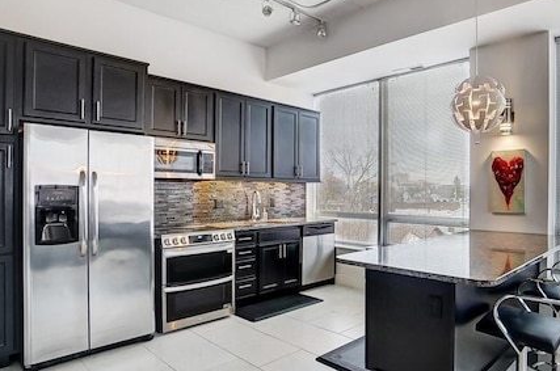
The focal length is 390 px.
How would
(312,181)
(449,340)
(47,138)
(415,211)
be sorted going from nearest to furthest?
(449,340)
(47,138)
(415,211)
(312,181)

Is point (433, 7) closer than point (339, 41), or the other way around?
point (433, 7)

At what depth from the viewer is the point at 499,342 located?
271 centimetres

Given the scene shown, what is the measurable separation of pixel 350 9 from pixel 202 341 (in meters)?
3.68

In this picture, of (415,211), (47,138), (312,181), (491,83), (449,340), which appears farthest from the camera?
(312,181)

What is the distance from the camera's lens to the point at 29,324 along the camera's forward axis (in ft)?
10.2

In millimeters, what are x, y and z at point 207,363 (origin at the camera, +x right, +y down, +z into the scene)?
(-549, 1406, 3149)

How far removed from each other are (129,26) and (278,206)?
289 cm

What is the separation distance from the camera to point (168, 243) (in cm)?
388

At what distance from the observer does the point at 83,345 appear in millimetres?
3333

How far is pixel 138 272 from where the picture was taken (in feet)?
11.9

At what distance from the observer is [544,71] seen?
3.44 meters

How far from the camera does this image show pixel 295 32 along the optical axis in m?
4.96

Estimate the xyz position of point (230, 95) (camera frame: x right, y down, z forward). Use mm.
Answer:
(-569, -1083, 4777)

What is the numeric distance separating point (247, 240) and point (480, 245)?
2543mm

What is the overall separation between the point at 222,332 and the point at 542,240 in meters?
3.03

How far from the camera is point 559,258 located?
3.54m

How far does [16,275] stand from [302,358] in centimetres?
228

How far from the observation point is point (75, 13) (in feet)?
13.2

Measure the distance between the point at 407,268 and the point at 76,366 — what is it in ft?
8.88

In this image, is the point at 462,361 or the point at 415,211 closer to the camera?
the point at 462,361

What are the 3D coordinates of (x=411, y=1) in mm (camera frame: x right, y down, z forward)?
(1294, -1796, 3698)
